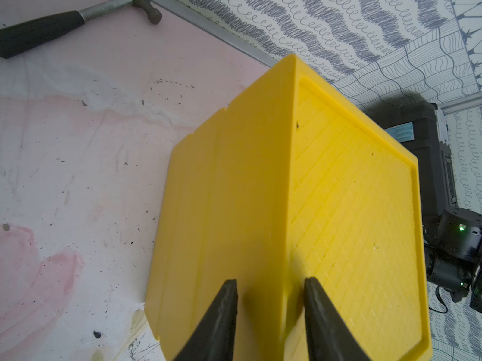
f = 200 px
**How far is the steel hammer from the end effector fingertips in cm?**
31.2 cm.

